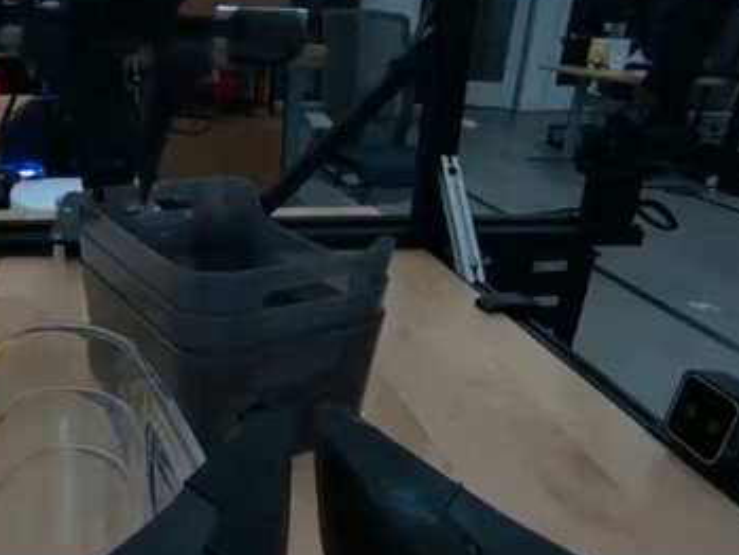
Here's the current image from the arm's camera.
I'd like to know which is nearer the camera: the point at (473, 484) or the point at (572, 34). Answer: the point at (473, 484)
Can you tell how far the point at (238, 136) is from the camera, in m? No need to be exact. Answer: 2.7m
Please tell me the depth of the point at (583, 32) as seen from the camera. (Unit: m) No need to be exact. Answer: 5.3m
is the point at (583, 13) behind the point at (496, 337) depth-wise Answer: yes
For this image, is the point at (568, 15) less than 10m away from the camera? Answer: yes
